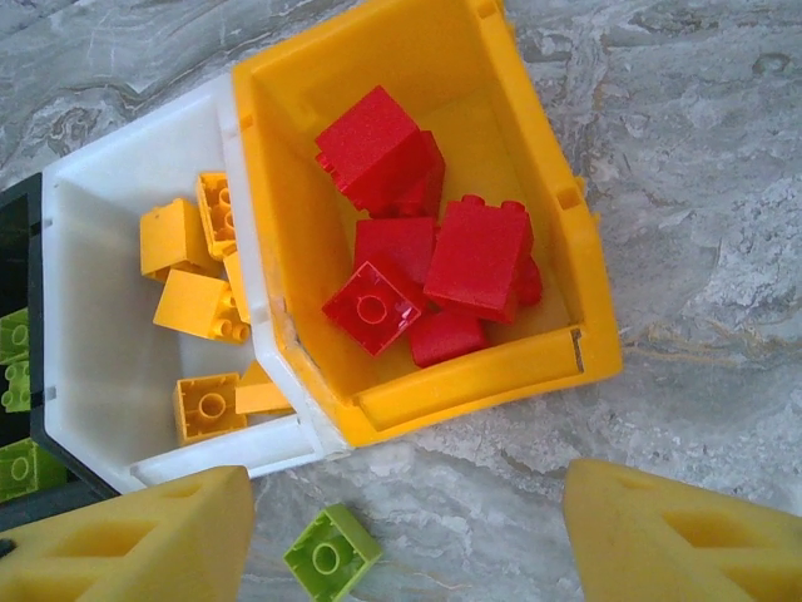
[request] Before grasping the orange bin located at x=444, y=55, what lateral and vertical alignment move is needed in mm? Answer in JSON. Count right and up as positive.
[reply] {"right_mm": 20, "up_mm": 79}
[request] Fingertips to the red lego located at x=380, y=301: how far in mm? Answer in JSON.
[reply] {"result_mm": 124}
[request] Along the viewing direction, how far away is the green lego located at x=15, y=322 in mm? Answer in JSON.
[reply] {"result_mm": 321}
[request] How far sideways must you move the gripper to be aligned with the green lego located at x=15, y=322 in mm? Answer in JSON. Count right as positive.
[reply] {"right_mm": -257}
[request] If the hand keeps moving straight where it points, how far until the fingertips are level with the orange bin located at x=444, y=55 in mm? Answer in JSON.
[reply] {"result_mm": 197}
